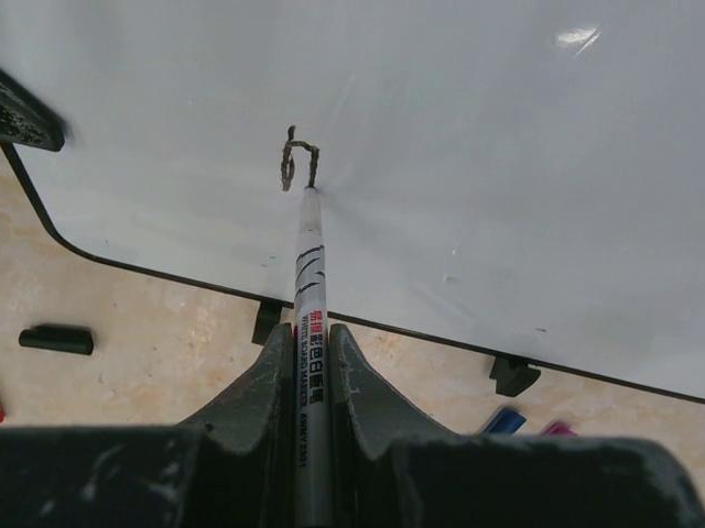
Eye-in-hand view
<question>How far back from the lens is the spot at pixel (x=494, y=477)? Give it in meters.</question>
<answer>0.033 m</answer>
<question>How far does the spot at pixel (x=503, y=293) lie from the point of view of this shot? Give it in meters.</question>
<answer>0.232 m</answer>
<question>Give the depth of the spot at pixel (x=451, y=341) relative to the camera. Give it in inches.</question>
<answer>11.1 in</answer>
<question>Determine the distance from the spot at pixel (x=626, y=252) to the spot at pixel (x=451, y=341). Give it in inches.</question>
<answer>4.4 in</answer>
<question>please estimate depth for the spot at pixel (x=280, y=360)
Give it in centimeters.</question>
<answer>10.4 cm</answer>
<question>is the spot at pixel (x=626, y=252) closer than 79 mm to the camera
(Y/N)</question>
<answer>N</answer>
